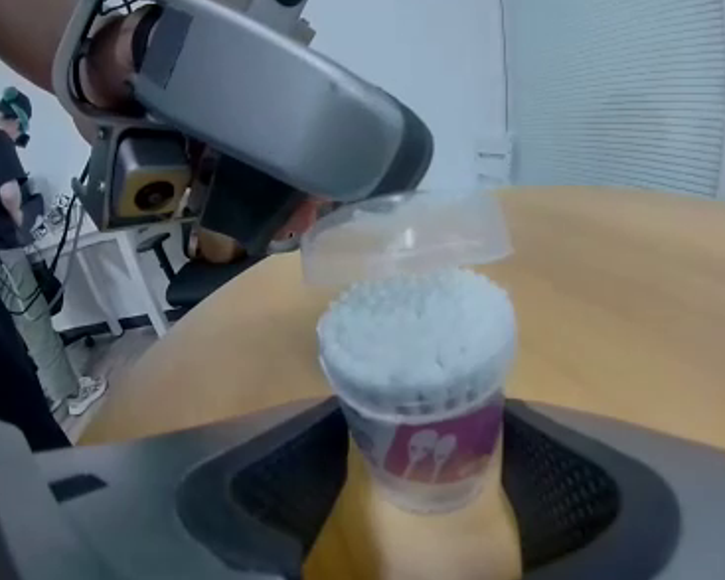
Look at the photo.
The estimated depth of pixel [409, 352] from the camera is 64 mm.
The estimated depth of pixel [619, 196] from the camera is 418 mm.
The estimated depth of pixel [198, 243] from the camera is 1416 mm.
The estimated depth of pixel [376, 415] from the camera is 69 mm.
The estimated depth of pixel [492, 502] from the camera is 92 mm.
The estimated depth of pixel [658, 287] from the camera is 169 mm.
